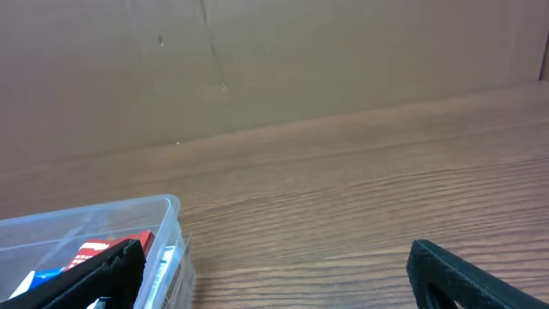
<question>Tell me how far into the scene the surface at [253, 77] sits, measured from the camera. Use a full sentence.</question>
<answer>The surface at [253, 77] has a depth from the camera of 23.3 inches.</answer>
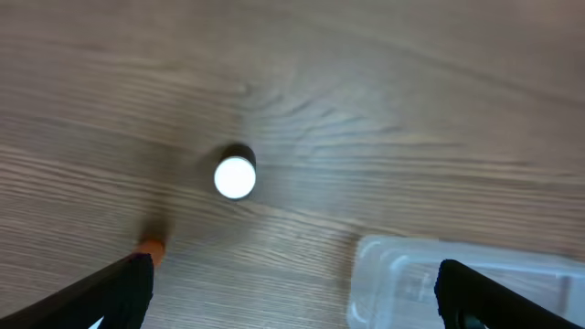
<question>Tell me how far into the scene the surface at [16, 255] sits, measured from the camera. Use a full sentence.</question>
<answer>The surface at [16, 255] has a depth from the camera of 11.5 inches.</answer>
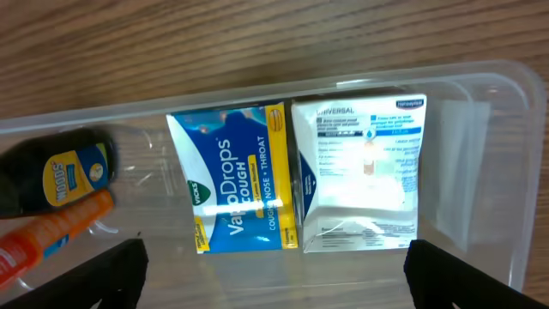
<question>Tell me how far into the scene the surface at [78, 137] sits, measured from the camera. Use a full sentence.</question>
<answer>The surface at [78, 137] has a depth from the camera of 8.2 inches.</answer>
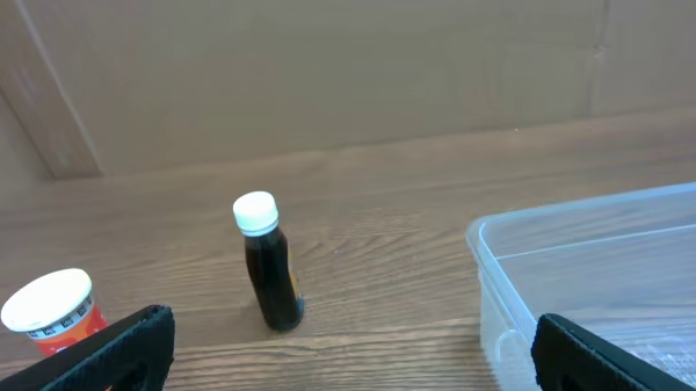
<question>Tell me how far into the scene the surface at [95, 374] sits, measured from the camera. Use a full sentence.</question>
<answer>The surface at [95, 374] has a depth from the camera of 2.7 inches.</answer>
